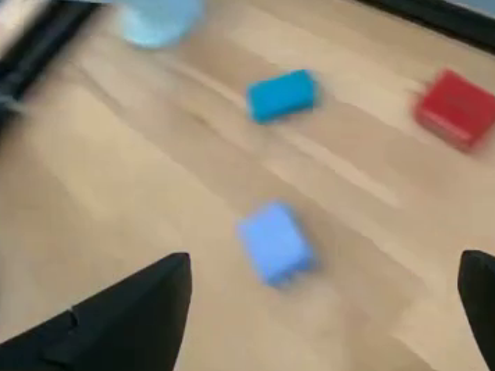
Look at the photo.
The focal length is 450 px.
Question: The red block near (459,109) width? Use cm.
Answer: 5.6 centimetres.

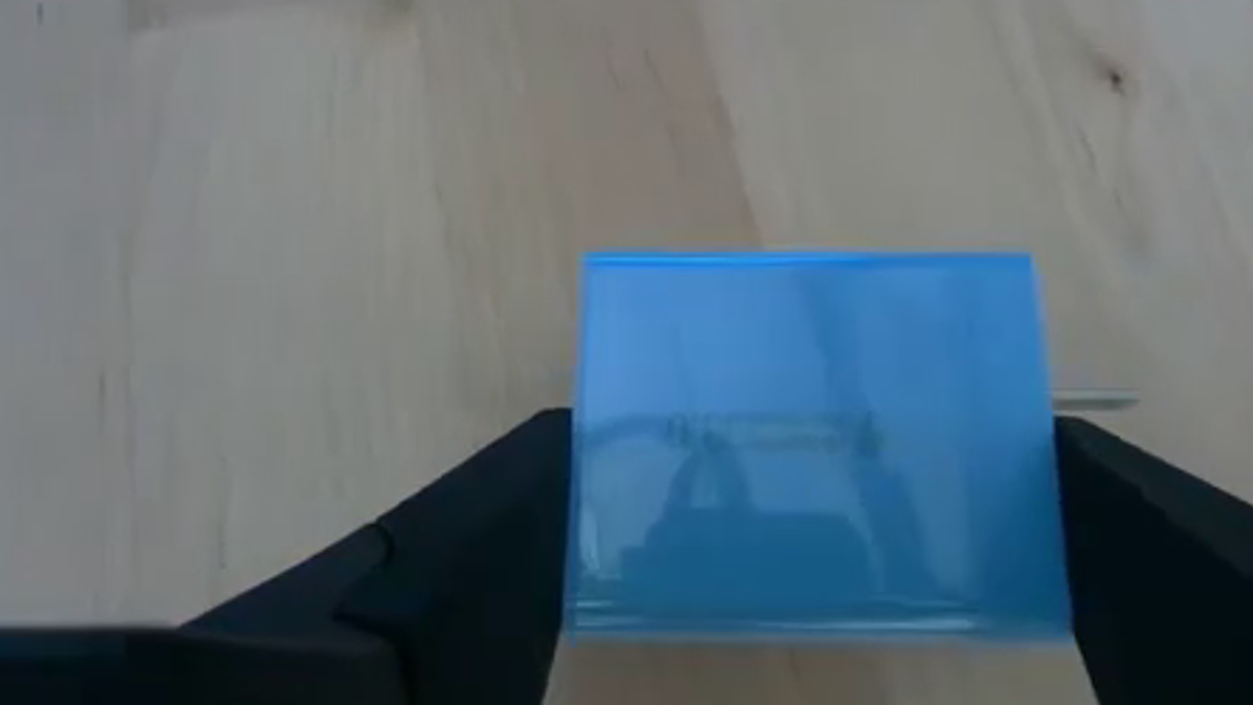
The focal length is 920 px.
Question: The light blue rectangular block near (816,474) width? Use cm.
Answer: 5.2 centimetres.

